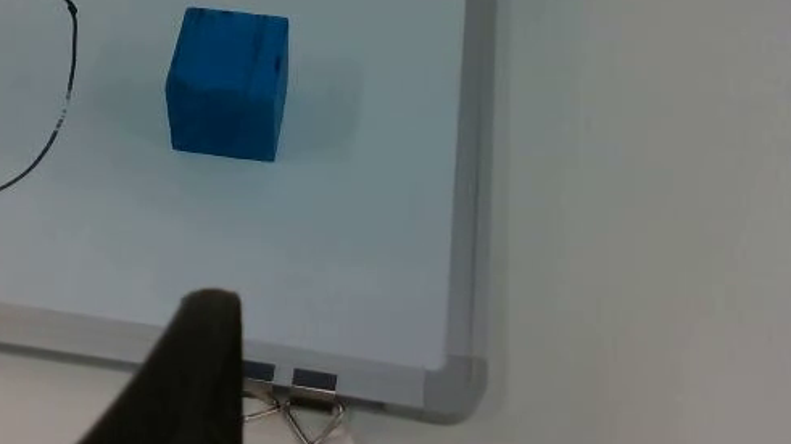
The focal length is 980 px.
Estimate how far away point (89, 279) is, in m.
0.43
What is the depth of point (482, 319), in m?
0.42
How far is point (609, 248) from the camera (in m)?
0.45
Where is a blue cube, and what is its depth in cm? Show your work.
Pixel: (227, 73)
Endpoints: (218, 155), (235, 12)
Size in pixels = sqrt((235 - 218)^2 + (155 - 12)^2) = 144 px
Actual size: about 6.9 cm
Distance = focal length * actual size / size in pixels = 980 * 6.9 / 144 = 47.0 cm
